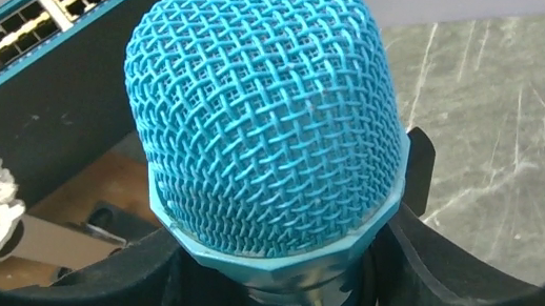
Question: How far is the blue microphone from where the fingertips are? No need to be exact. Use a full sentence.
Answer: From the end effector fingertips to the blue microphone it is 75 millimeters.

